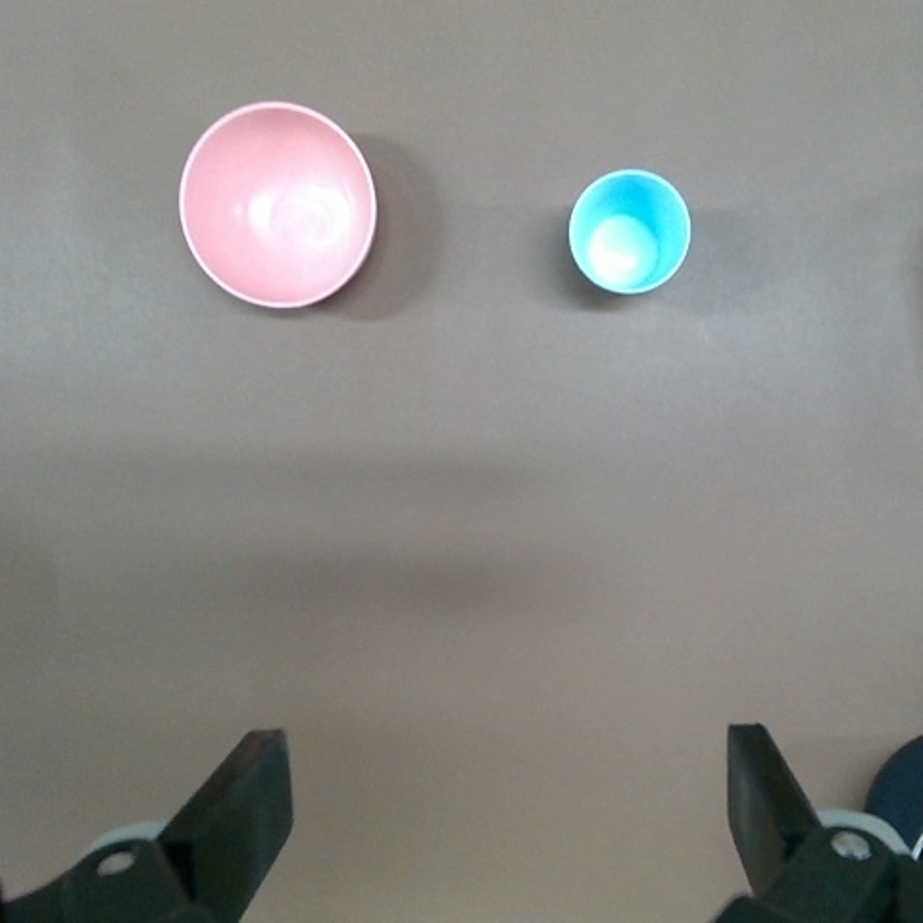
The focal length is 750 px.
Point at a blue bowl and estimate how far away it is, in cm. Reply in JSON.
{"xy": [629, 225], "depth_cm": 54.1}
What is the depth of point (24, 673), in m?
0.600
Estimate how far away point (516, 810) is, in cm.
60.6
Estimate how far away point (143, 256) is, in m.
0.558
